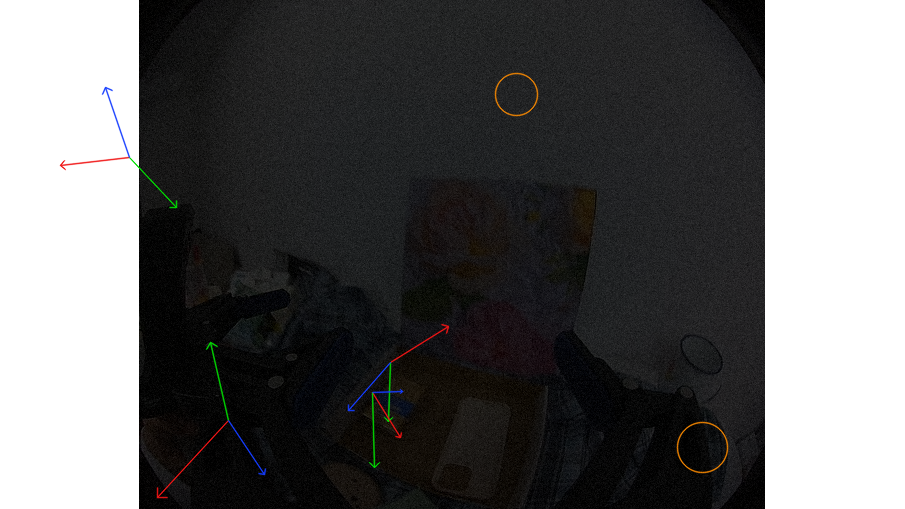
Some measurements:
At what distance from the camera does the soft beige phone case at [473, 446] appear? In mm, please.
235 mm
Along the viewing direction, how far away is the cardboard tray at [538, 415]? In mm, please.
256 mm
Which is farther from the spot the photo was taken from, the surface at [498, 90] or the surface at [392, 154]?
The surface at [392, 154]
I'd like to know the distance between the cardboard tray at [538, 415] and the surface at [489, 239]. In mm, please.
259 mm
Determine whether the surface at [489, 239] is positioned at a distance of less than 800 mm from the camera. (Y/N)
Y
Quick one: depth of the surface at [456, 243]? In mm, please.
371 mm
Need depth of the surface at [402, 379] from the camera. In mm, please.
318 mm
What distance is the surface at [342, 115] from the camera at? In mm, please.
416 mm
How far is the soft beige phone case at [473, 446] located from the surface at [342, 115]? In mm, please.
635 mm
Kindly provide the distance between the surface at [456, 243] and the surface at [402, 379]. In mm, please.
220 mm
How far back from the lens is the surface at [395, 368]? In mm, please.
353 mm
